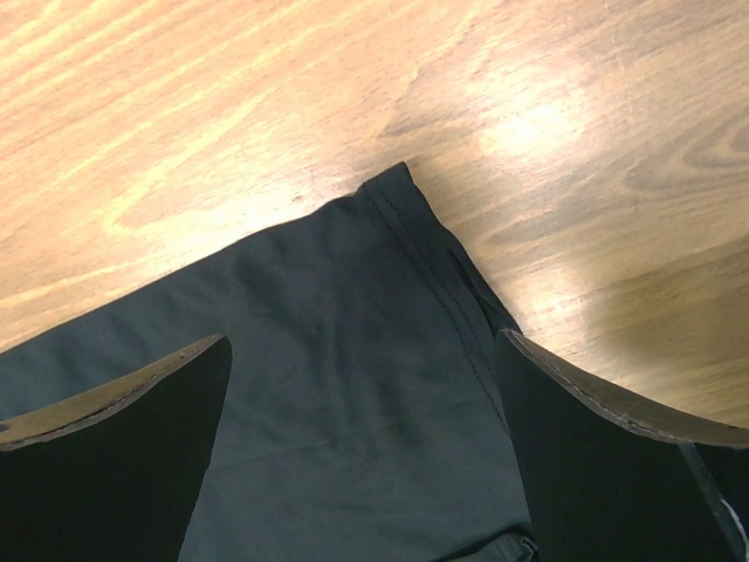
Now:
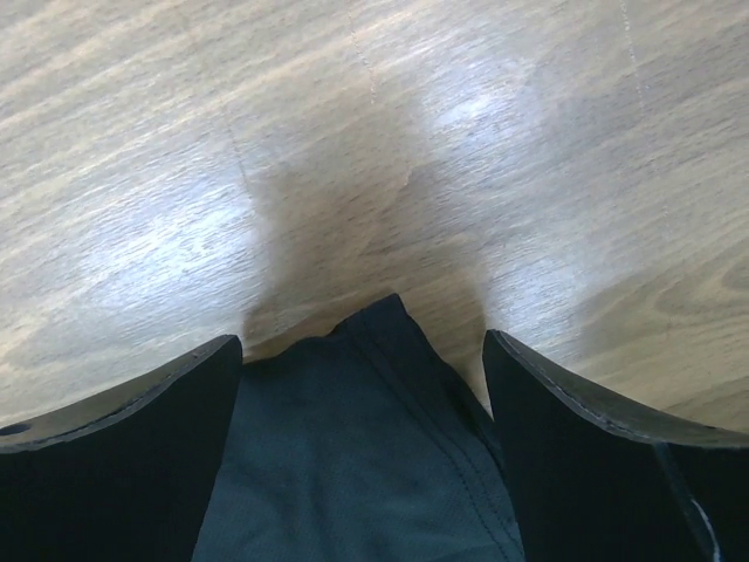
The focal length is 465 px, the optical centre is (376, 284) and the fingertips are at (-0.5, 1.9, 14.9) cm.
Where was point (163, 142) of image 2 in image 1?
[237, 48]
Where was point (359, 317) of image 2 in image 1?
[375, 184]
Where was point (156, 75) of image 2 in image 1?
out of view
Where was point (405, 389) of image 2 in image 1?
[412, 248]
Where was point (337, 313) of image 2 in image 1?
[359, 180]
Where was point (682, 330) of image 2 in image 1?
[649, 205]
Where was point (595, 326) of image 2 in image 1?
[571, 198]
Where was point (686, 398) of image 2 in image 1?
[655, 268]
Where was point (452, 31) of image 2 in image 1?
out of view
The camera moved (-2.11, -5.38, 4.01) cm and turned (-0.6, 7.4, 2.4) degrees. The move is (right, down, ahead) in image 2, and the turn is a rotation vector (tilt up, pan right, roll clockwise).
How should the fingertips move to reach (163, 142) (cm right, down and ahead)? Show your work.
Match in image 1: (237, 48)
Lens distortion: small
With the camera's turn undone = (237, 48) rotated by (0.6, -7.4, -2.4) degrees = (157, 37)
Disparity in y = 37 − 142 = -105 px
Pixels from centre = 37 − 284 = -247 px
Depth = (focal length × move down − pixels from centre × move ahead) / disparity = (465 × (-5.38) − (-247) × 4.01) / (-105) = (-2501.7 − (-990.47)) / (-105) = -1511.23 / (-105) = 14.4 cm
Right of the camera = (x − centre x) × depth / focal length = (163 − 376) × 14.4 / 465 = -6.6 cm
Down from the camera = (y − centre y) × depth / focal length = (142 − 284) × 14.4 / 465 = -4.4 cm
From the fingertips = (right, down, depth) − fingertips = (-6.6, -4.4, 14.4) − (-0.5, 1.9, 14.9) = (-6.1, -6.3, -0.5) cm
Would the fingertips close on that exact spot? no
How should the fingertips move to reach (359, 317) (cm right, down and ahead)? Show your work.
Match in image 1: (375, 184)
Lens distortion: small
With the camera's turn undone = (375, 184) rotated by (0.6, -7.4, -2.4) degrees = (310, 179)
Disparity in y = 179 − 317 = -138 px
Pixels from centre = 179 − 284 = -105 px
Depth = (focal length × move down − pixels from centre × move ahead) / disparity = (465 × (-5.38) − (-105) × 4.01) / (-138) = (-2501.7 − (-421.05)) / (-138) = -2080.65 / (-138) = 15.1 cm
Right of the camera = (x − centre x) × depth / focal length = (359 − 376) × 15.1 / 465 = -0.6 cm
Down from the camera = (y − centre y) × depth / focal length = (317 − 284) × 15.1 / 465 = 1.1 cm
From the fingertips = (right, down, depth) − fingertips = (-0.6, 1.1, 15.1) − (-0.5, 1.9, 14.9) = (-0.1, -0.8, 0.2) cm
Would the fingertips close on that exact spot? maybe
